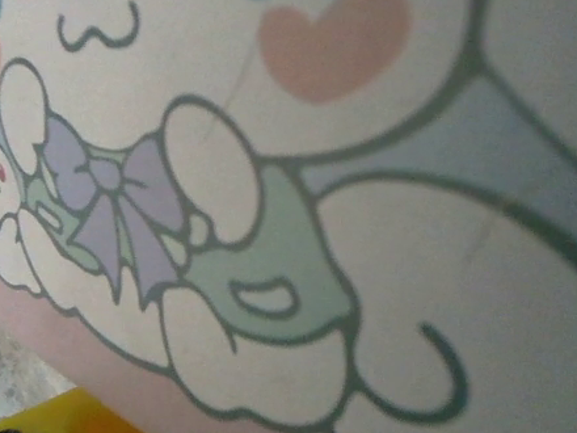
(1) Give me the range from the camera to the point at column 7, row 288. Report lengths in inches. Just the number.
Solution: 2.5
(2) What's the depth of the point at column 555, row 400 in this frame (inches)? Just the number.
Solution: 1.3
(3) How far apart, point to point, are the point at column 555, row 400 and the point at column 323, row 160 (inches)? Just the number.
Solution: 0.8
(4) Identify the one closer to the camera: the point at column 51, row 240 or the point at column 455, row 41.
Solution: point at column 455, row 41
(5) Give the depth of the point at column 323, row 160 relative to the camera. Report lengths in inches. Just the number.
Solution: 1.3
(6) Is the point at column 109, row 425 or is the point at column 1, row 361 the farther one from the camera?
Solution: point at column 1, row 361
